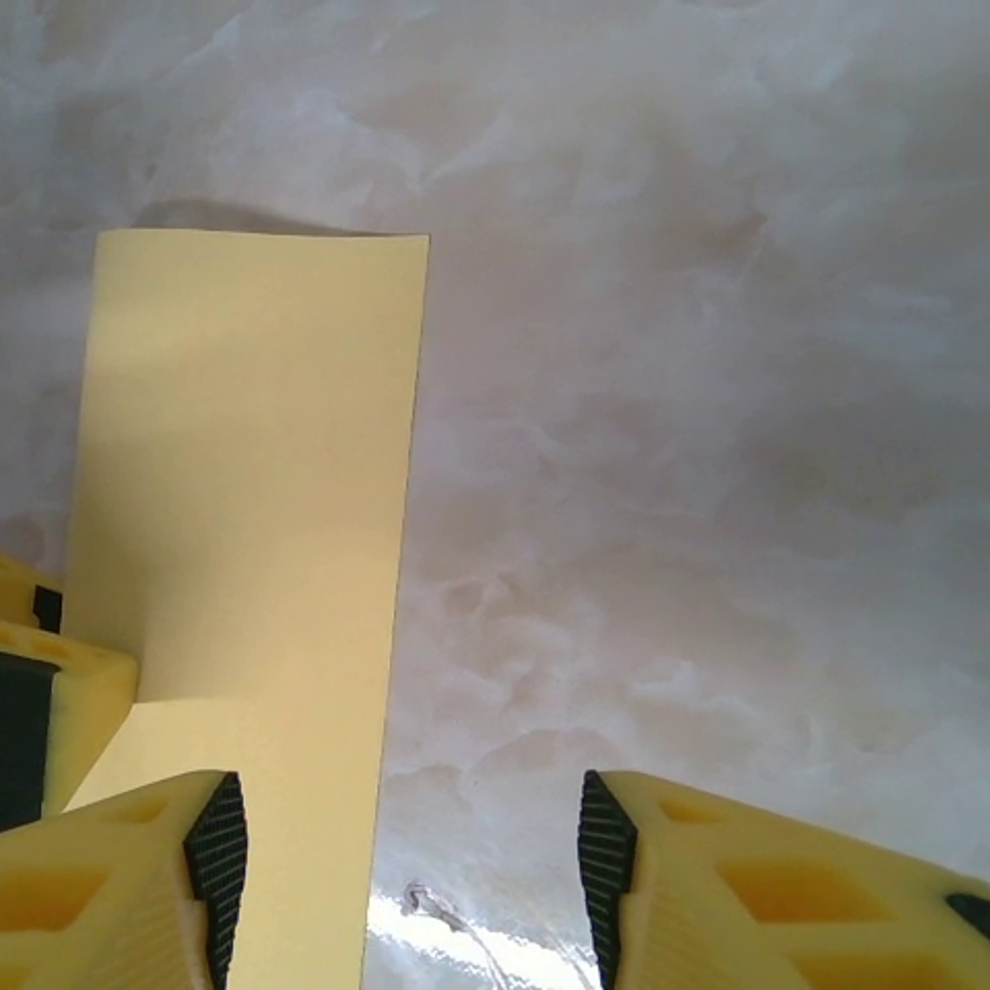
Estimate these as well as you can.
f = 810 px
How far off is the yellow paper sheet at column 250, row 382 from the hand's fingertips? 13.5 cm.
